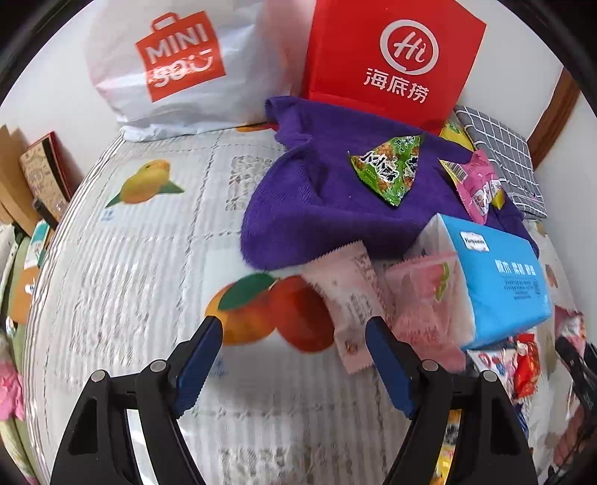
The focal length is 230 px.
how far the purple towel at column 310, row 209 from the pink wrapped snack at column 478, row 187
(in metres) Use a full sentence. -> The purple towel at column 310, row 209 and the pink wrapped snack at column 478, row 187 are 0.230 meters apart.
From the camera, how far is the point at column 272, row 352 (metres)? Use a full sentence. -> Along the camera's viewing axis, the point at column 272, row 352 is 0.126 meters out.
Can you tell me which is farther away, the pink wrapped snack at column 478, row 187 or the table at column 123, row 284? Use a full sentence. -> Seen from the camera, of the pink wrapped snack at column 478, row 187 and the table at column 123, row 284 the further one is the pink wrapped snack.
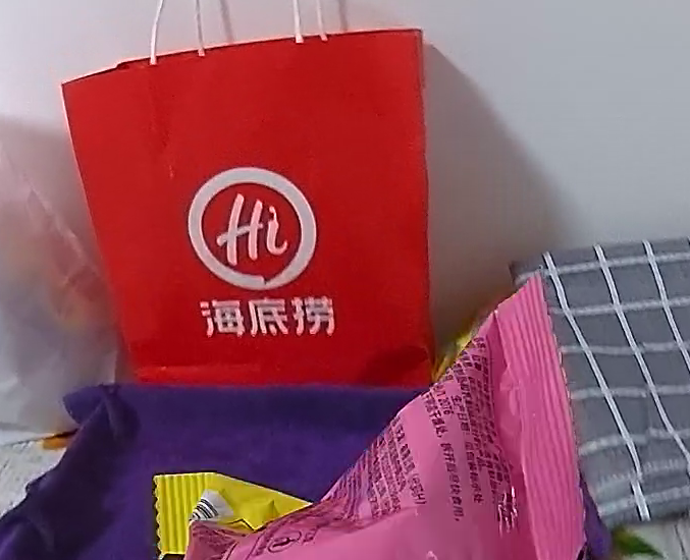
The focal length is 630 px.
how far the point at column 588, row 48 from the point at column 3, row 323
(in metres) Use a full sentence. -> The point at column 588, row 48 and the point at column 3, row 323 are 0.475 meters apart.
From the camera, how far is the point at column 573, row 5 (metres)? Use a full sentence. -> Along the camera's viewing axis, the point at column 573, row 5 is 0.424 meters out.
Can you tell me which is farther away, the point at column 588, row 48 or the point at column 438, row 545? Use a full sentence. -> Seen from the camera, of the point at column 588, row 48 and the point at column 438, row 545 the further one is the point at column 588, row 48.
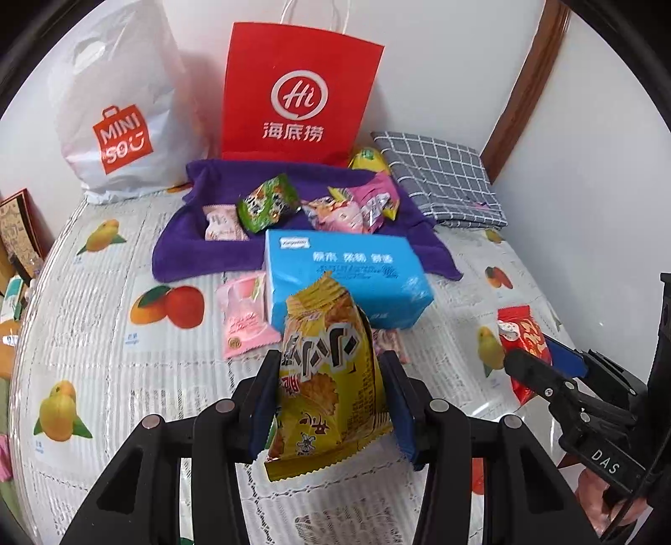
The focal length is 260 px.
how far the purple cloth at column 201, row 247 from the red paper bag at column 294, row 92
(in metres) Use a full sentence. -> The purple cloth at column 201, row 247 and the red paper bag at column 294, row 92 are 0.264 meters apart.
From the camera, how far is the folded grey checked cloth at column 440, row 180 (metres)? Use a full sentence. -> Along the camera's viewing axis, the folded grey checked cloth at column 440, row 180 is 0.477 meters out.
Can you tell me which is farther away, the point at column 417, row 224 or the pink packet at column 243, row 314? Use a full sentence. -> Seen from the camera, of the point at column 417, row 224 and the pink packet at column 243, row 314 the further one is the point at column 417, row 224.
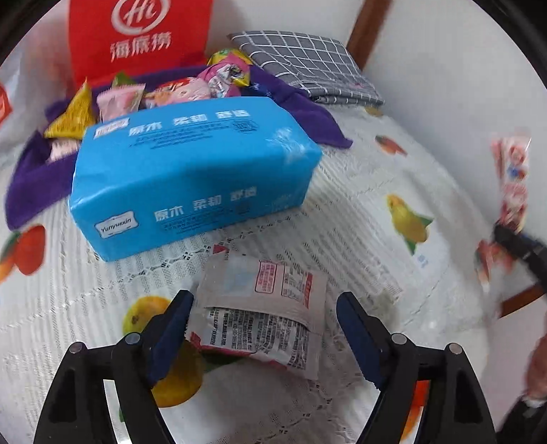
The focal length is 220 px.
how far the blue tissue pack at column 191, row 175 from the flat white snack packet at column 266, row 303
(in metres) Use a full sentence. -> The blue tissue pack at column 191, row 175 and the flat white snack packet at column 266, row 303 are 0.074 meters apart.
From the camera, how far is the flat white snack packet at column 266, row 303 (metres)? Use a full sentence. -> Along the camera's viewing axis, the flat white snack packet at column 266, row 303 is 0.106 meters out.
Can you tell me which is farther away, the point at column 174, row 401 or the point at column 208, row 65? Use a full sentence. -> Seen from the camera, of the point at column 174, row 401 and the point at column 208, row 65 the further one is the point at column 208, row 65.
